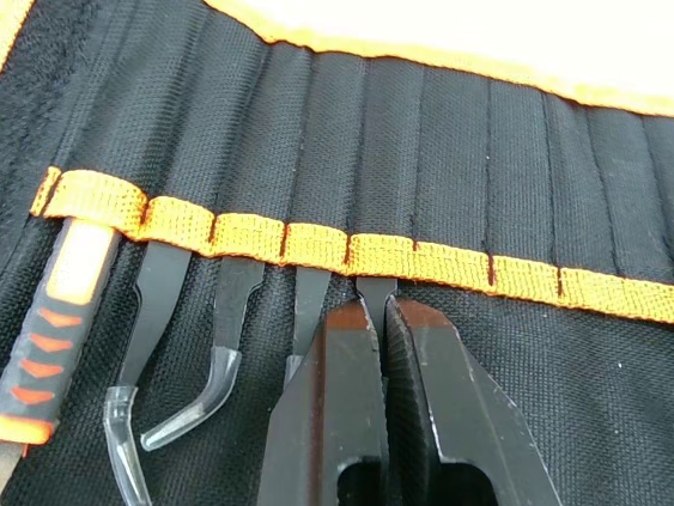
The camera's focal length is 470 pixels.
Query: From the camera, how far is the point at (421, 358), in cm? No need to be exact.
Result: approximately 7 centimeters
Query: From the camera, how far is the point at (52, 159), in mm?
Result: approximately 98 millimeters
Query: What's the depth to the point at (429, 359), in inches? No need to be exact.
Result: approximately 3 inches
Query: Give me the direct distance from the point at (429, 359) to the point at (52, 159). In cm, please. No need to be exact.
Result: approximately 9 centimeters
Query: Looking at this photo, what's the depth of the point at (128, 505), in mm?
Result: approximately 80 millimeters
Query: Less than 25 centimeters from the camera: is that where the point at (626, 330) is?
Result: yes
